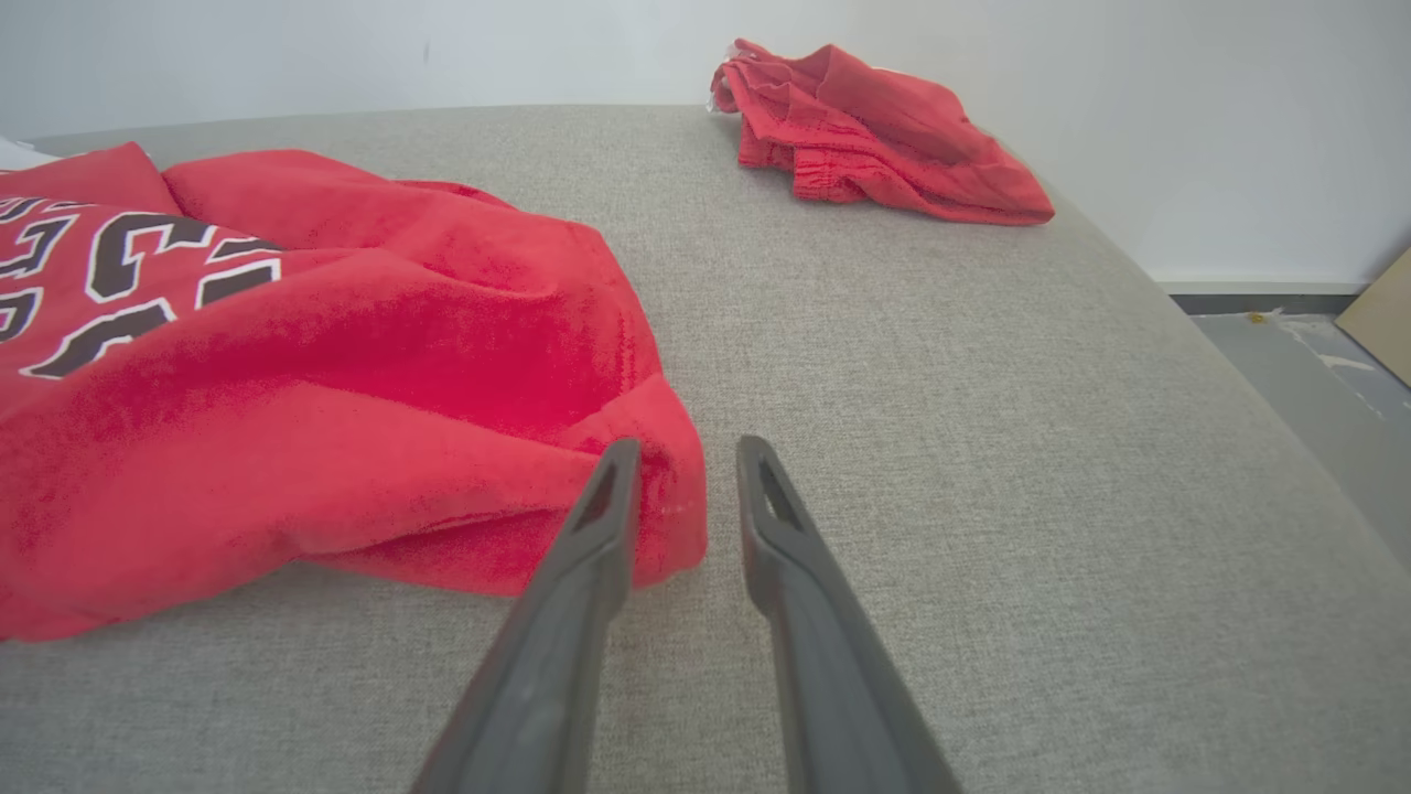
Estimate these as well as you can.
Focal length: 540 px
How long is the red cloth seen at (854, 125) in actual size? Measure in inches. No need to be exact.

7

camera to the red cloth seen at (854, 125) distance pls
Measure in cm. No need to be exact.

26

